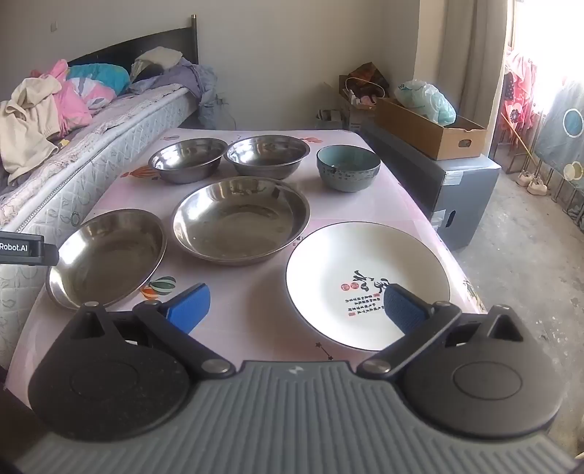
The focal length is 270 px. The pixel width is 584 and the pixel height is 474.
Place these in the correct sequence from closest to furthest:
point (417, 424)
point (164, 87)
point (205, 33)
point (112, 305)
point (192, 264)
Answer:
point (417, 424) < point (112, 305) < point (192, 264) < point (164, 87) < point (205, 33)

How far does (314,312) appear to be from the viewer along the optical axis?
0.864 feet

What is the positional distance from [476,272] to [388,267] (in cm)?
89.2

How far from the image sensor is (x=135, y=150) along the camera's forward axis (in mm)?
989

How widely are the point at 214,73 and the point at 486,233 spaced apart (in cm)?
188.1

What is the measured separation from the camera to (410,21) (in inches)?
44.05

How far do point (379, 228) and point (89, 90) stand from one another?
1.40 metres

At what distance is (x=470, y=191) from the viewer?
2.730ft

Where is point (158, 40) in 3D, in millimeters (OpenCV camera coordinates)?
(-987, -1322, 1464)

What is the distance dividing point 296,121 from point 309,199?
1.69 meters

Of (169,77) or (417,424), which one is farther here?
(169,77)

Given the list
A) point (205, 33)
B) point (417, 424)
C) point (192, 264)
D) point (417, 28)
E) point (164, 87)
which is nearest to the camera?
point (417, 424)

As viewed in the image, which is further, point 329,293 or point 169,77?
point 169,77

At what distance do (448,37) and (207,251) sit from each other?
157.1 centimetres

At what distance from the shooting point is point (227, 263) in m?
0.31

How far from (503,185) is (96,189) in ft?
7.66

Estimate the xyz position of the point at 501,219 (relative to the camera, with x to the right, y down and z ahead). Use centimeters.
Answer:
(117.1, -1.8, 123.2)

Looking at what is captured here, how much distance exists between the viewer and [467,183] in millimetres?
806

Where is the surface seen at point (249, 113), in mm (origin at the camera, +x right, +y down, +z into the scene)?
(-346, -825, 1923)

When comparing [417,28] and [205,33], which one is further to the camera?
[205,33]

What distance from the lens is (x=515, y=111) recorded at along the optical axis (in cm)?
164.9

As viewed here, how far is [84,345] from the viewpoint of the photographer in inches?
2.03

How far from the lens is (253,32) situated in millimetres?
1555
